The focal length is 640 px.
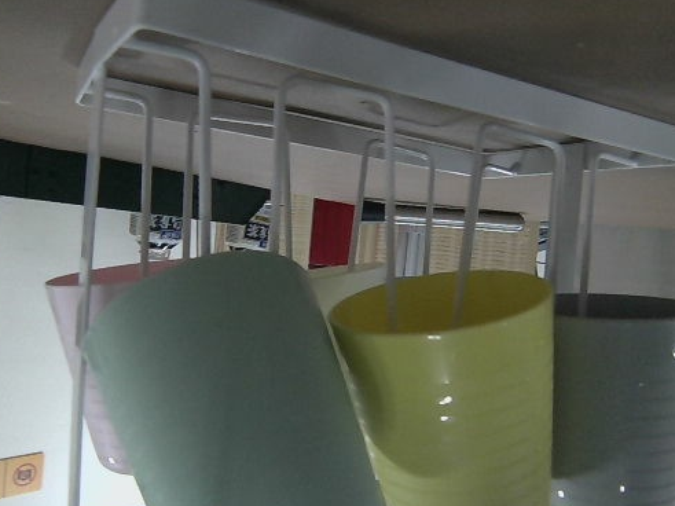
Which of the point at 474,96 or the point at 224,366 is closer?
the point at 224,366

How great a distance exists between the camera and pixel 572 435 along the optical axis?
226 mm

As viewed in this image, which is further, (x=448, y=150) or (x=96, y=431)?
(x=448, y=150)

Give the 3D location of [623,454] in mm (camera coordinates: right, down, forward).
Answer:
(99, 70, 219)

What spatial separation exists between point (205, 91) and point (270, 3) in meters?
0.03

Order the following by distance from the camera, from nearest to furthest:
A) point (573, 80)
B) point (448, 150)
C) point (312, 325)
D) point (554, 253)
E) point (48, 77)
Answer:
1. point (312, 325)
2. point (573, 80)
3. point (48, 77)
4. point (554, 253)
5. point (448, 150)

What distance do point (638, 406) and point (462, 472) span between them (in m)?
0.07

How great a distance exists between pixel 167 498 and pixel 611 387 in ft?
0.49

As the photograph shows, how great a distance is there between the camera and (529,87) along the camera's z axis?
21.5 cm

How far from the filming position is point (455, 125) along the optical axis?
0.31 meters

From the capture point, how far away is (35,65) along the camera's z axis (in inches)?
10.62

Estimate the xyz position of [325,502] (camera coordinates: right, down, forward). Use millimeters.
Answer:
(-3, 62, 159)

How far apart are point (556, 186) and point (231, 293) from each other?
18.6 centimetres

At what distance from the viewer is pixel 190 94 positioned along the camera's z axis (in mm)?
289

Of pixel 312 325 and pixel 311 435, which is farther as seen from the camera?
pixel 312 325

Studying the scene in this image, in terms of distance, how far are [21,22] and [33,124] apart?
250 millimetres

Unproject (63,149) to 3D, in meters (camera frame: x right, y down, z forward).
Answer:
(-0.241, -0.091, 0.571)

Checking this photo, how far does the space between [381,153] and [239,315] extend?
18.0 centimetres

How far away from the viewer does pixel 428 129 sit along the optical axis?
1.053 ft

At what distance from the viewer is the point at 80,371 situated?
208mm

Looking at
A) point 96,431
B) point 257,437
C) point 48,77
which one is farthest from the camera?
point 48,77

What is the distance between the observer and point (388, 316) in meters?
0.23

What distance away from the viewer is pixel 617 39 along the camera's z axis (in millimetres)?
172
